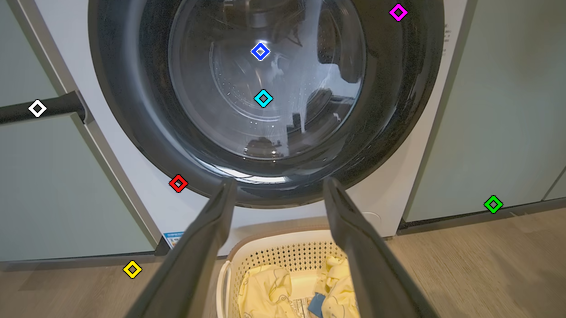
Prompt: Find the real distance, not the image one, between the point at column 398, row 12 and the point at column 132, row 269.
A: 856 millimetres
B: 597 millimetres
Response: A

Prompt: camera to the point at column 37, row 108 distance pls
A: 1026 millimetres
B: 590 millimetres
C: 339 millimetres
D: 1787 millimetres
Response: C

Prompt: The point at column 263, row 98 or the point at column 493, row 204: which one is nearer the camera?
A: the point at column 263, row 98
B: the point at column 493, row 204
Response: A

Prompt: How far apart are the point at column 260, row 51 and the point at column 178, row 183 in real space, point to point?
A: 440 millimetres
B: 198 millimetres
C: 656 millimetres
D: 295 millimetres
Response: D

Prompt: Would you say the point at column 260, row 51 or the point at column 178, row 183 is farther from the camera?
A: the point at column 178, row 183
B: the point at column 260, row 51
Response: A

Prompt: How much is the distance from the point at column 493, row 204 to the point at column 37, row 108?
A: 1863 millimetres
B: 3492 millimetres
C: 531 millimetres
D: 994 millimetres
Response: D

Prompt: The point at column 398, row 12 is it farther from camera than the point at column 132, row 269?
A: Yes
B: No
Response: B

